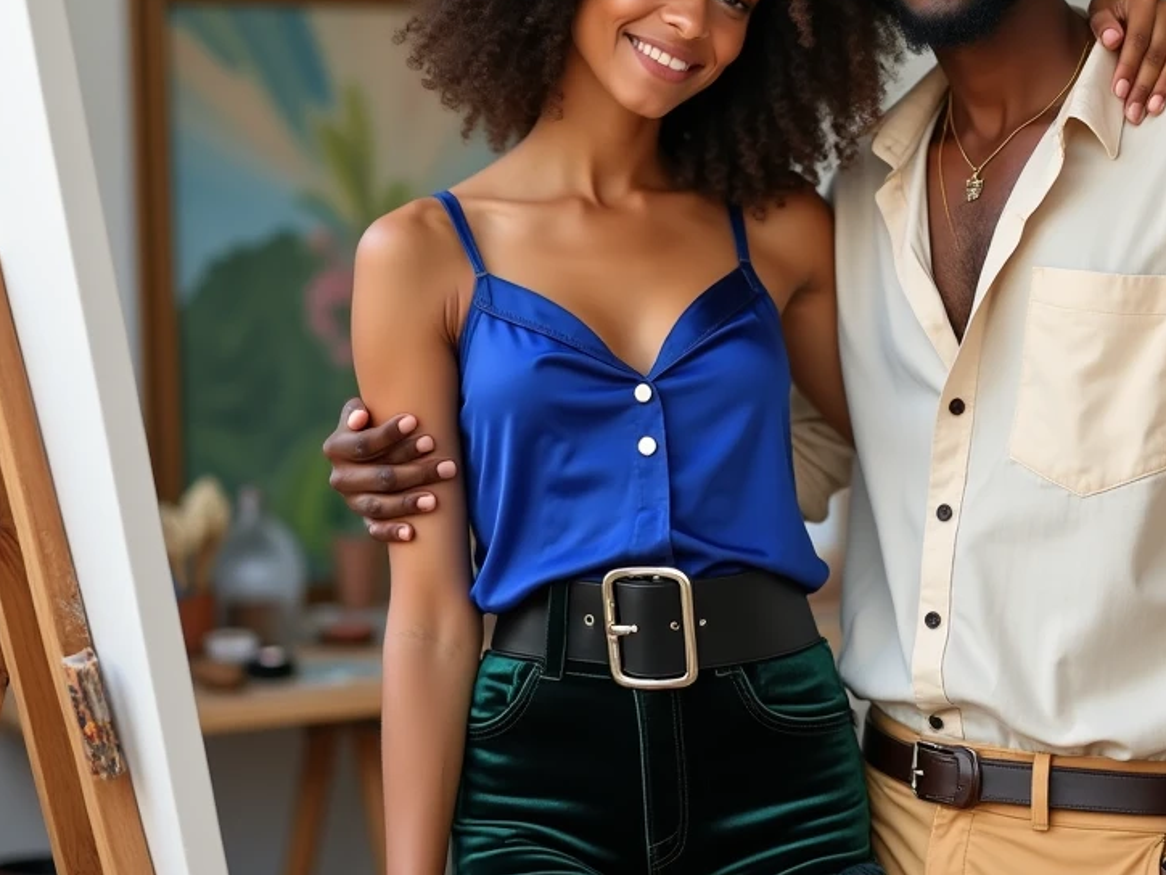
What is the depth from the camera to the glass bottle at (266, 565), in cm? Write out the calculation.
Edge pixels: (257, 490), (257, 633)
True span across the line of sight ~ 27.3 cm
Apparent span = 633 - 490 = 143 px
Focal length ~ 1810 px
Depth = focal length * true span / apparent span = 1810 * 27.3 / 143 = 345.5 cm
